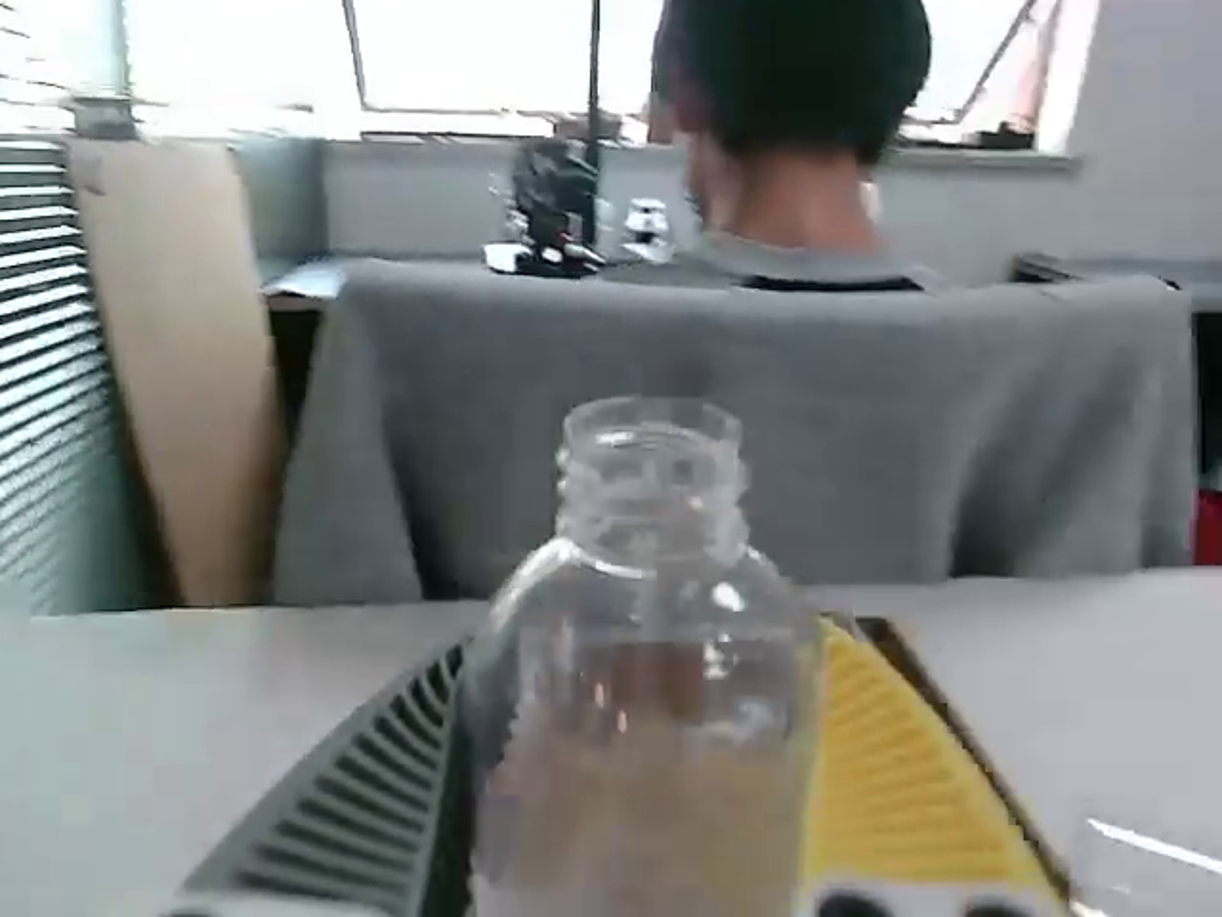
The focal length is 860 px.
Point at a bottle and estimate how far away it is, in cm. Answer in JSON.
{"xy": [642, 669], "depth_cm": 9.0}
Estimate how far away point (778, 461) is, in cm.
46.7
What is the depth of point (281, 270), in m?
1.433
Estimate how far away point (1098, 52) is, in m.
2.014
